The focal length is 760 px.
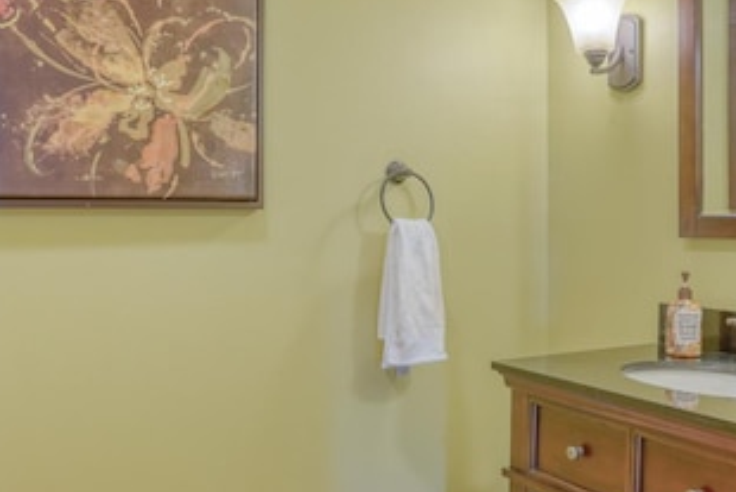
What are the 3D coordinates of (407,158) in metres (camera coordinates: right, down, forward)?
(0.12, -0.26, 2.21)

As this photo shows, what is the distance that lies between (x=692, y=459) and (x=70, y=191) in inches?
55.7

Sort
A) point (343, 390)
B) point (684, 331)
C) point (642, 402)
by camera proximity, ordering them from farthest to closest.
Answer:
point (343, 390)
point (684, 331)
point (642, 402)

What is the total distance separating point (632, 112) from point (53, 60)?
1508 mm

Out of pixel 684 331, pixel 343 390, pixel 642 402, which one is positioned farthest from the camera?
pixel 343 390

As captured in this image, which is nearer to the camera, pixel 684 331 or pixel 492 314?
pixel 684 331

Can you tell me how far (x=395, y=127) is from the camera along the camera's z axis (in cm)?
219

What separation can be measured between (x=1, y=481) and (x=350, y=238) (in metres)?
1.02

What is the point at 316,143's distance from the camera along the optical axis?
6.80 ft

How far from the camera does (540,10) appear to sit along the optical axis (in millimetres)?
2427

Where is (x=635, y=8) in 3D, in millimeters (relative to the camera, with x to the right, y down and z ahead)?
(750, -666, 2103)

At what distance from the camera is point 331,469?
2.13m

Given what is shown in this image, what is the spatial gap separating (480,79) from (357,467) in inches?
47.3

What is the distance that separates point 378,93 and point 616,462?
1180 millimetres

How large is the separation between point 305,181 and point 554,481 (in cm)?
98

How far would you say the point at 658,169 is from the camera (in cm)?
205

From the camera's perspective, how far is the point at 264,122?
200 cm

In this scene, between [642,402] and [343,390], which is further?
[343,390]

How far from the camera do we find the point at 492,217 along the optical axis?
2.36 metres

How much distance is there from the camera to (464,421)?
7.72 feet

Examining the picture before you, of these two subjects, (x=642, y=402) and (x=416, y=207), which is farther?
(x=416, y=207)

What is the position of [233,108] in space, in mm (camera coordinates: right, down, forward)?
(-336, -348, 1938)

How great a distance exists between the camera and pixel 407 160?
7.24ft
